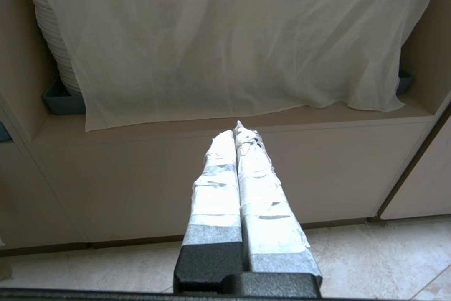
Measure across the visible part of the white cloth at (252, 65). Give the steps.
True span ≈ 64.5 cm
Edges: (72, 65), (398, 65)
Span in pixels = 398 - 72 = 326 px
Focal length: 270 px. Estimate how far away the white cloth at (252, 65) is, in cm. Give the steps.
Distance = focal length * true span / span in pixels = 270 * 64.5 / 326 = 53.4 cm
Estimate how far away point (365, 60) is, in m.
0.532
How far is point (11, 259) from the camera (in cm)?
77.3
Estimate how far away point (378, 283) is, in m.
0.705
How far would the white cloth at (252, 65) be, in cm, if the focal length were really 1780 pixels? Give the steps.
Distance = focal length * true span / span in pixels = 1780 * 64.5 / 326 = 352.2 cm
